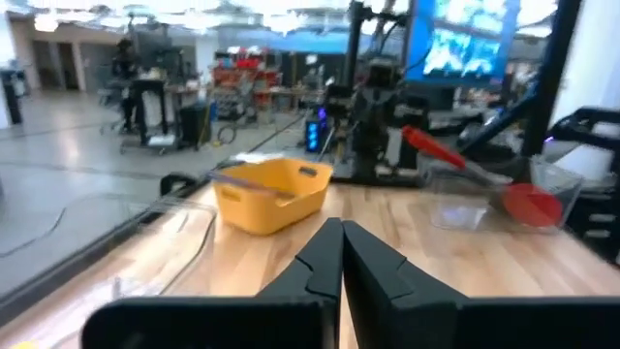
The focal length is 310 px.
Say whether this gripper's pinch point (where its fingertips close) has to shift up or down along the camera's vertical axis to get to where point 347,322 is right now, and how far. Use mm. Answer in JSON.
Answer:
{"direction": "down", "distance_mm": 135}

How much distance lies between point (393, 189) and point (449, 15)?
0.642 metres

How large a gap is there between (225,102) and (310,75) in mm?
1302

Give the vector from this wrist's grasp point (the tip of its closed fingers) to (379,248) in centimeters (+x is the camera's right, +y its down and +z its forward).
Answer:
(0.7, -0.1, -2.9)

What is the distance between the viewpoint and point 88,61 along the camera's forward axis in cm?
463.6

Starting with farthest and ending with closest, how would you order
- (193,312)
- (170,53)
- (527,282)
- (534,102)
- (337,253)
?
(170,53), (534,102), (527,282), (337,253), (193,312)

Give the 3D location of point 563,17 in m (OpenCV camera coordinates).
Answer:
(0.482, -0.305, 0.596)

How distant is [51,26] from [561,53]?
6103mm

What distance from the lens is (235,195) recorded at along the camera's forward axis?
503 millimetres

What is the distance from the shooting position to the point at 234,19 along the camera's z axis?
170.09 inches

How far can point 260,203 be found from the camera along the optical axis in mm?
490

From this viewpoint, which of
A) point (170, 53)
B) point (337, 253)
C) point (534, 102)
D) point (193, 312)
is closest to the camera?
point (193, 312)

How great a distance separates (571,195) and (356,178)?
1.332ft

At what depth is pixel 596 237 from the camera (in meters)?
0.681

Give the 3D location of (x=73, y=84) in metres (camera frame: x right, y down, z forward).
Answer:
(-3.664, -1.402, 4.741)

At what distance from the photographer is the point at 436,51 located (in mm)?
983

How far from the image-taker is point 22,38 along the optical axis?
452.1 cm

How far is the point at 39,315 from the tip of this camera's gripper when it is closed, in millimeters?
382

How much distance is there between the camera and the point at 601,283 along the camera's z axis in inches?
15.90

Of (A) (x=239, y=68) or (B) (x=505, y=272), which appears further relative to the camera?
(A) (x=239, y=68)

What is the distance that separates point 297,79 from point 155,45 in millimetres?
1846

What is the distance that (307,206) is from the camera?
559mm

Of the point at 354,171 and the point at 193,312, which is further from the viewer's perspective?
the point at 354,171

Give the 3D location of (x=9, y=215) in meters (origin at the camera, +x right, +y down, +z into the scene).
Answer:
(-2.129, 0.275, 2.178)

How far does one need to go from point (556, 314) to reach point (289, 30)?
474.6 centimetres

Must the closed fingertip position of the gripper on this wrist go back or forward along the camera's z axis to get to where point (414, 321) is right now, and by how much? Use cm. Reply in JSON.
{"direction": "back", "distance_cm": 6.1}

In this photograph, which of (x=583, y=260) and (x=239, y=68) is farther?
(x=239, y=68)
